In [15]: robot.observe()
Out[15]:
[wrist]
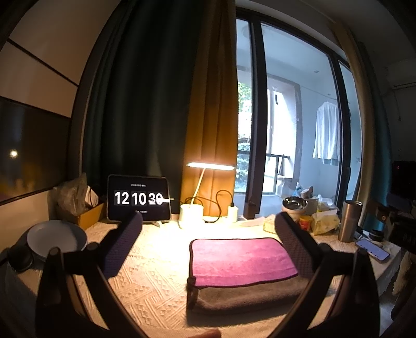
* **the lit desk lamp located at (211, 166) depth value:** 0.498 m
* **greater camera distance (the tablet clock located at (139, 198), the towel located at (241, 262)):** the tablet clock
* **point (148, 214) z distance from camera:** 0.555 m
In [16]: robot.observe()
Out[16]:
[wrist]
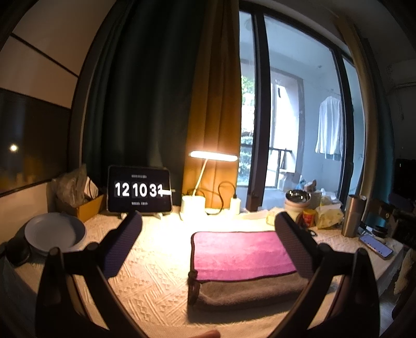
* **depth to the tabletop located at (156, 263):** 0.304 m
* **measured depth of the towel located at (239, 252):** 0.372 m
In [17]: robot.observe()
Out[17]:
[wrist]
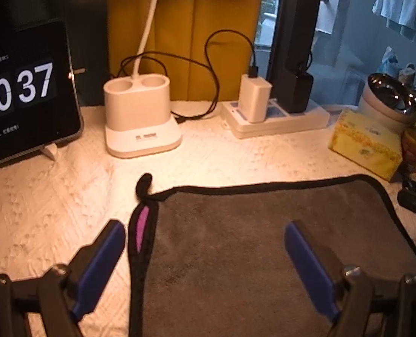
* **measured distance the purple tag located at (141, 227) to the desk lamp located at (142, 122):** 0.158 m
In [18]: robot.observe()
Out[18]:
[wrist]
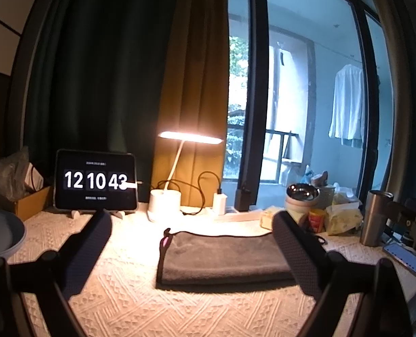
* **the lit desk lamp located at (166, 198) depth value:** 0.595 m
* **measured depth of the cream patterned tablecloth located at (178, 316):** 0.241 m
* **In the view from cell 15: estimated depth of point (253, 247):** 0.446 m
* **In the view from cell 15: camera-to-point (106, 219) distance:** 0.495 m
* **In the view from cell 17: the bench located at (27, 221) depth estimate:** 0.186 m
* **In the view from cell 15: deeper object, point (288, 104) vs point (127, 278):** point (288, 104)
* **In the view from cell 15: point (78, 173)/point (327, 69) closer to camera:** point (78, 173)
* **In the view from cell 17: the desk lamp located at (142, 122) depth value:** 0.304 m
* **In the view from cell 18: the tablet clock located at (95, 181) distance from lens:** 0.532 m
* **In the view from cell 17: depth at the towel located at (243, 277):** 0.171 m
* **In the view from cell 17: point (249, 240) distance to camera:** 0.199 m
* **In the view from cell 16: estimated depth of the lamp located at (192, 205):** 0.592 m
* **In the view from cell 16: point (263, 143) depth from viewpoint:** 0.774 m
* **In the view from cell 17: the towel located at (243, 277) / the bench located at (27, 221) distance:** 0.222 m
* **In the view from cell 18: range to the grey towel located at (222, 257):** 0.408 m
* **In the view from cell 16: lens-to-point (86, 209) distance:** 0.390 m
